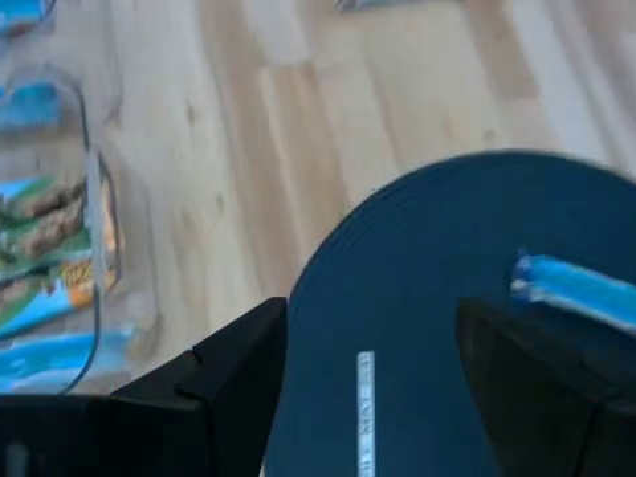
[request] How far should the end effector advance along its axis to be level with the thin white strip at [365, 396] (cm)?
[reply] Around 13.9 centimetres forward.
